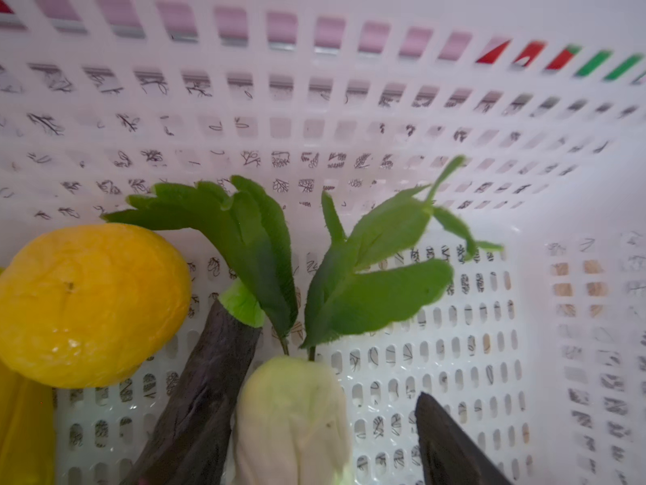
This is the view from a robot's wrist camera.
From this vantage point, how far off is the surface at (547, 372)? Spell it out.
fourteen centimetres
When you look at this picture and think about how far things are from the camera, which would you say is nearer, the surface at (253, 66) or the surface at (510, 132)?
the surface at (253, 66)
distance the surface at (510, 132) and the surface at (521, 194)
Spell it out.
five centimetres
